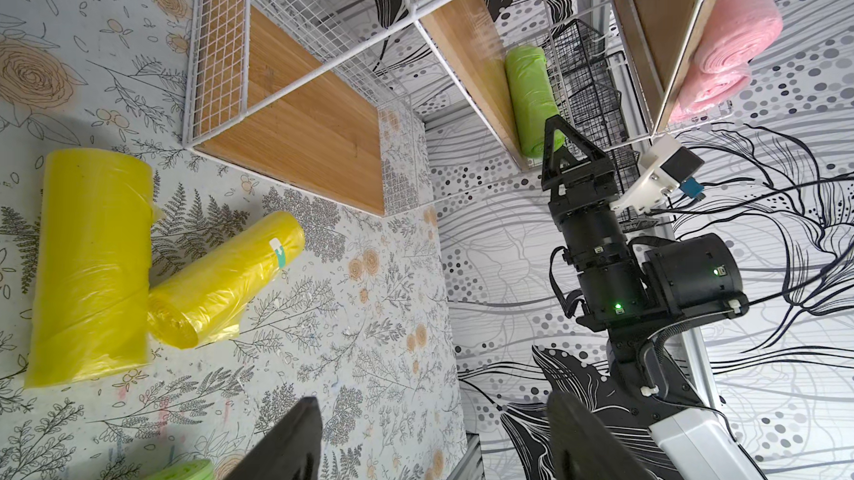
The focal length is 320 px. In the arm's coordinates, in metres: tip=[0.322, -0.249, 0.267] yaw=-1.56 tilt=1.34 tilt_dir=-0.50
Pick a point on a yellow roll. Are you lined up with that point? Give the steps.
Yellow roll: at (88, 341)
Spot straight below the gripper: (47, 420)
Offset right in the image ≈ -0.015 m (measured parallel to the ground, though from here the point appears right of the landing spot)
Offset up in the image ≈ 0.035 m
Image right, in the arm's axes = (cos(yaw), sin(yaw)) = (cos(-1.56), sin(-1.56)) = (0.011, -1.000)
Image up, in the arm's axes = (-sin(yaw), cos(yaw)) = (1.000, 0.011)
Move = offset right * image right + offset up * image up = -0.015 * (0.011, -1.000) + 0.035 * (1.000, 0.011) = (0.035, 0.015) m
Goal = tip + move = (0.322, -0.249) + (0.035, 0.015) = (0.357, -0.234) m
Distance to move = sqrt(0.035^2 + 0.015^2) = 0.038 m
Lined up (within 0.02 m)? 0.038 >= 0.02, so no
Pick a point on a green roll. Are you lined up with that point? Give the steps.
Green roll: at (526, 60)
Spot straight below the gripper: (47, 420)
Offset right in the image ≈ 0.186 m
Offset up in the image ≈ 0.381 m
Image right, in the arm's axes = (cos(yaw), sin(yaw)) = (cos(-1.56), sin(-1.56)) = (0.011, -1.000)
Image up, in the arm's axes = (-sin(yaw), cos(yaw)) = (1.000, 0.011)
Move = offset right * image right + offset up * image up = 0.186 * (0.011, -1.000) + 0.381 * (1.000, 0.011) = (0.383, -0.182) m
Goal = tip + move = (0.322, -0.249) + (0.383, -0.182) = (0.705, -0.431) m
Distance to move = sqrt(0.383^2 + (-0.182)^2) = 0.424 m
Lined up (within 0.02 m)? 0.424 >= 0.02, so no
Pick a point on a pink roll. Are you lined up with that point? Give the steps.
Pink roll: at (745, 24)
Spot straight below the gripper: (47, 420)
Offset right in the image ≈ 0.117 m
Offset up in the image ≈ 0.228 m
Image right, in the arm's axes = (cos(yaw), sin(yaw)) = (cos(-1.56), sin(-1.56)) = (0.011, -1.000)
Image up, in the arm's axes = (-sin(yaw), cos(yaw)) = (1.000, 0.011)
Move = offset right * image right + offset up * image up = 0.117 * (0.011, -1.000) + 0.228 * (1.000, 0.011) = (0.229, -0.114) m
Goal = tip + move = (0.322, -0.249) + (0.229, -0.114) = (0.551, -0.363) m
Distance to move = sqrt(0.229^2 + (-0.114)^2) = 0.256 m
Lined up (within 0.02 m)? 0.256 >= 0.02, so no
